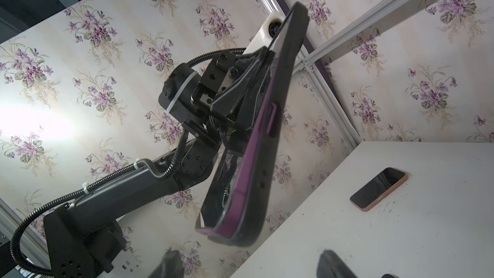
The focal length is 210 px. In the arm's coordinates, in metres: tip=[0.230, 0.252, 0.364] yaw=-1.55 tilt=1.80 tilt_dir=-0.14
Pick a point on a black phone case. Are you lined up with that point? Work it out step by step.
Black phone case: at (253, 225)
Where the gripper would land if lowered vertically: (246, 260)
Error right in the picture ≈ 0.012 m
Error up in the picture ≈ -0.001 m
Picture right, in the arm's axes = (cos(yaw), sin(yaw)) = (cos(-1.55), sin(-1.55)) = (0.021, -1.000)
Picture up, in the arm's axes = (-sin(yaw), cos(yaw)) = (1.000, 0.021)
Move = error right × picture right + error up × picture up = 0.012 × (0.021, -1.000) + (-0.001) × (1.000, 0.021) = (-0.001, -0.012) m
Target = tip + move = (0.230, 0.252) + (-0.001, -0.012) = (0.229, 0.240) m
Distance to move = √((-0.001)² + (-0.012)²) = 0.012 m
Lined up (within 0.02 m)? 0.012 < 0.02, so yes
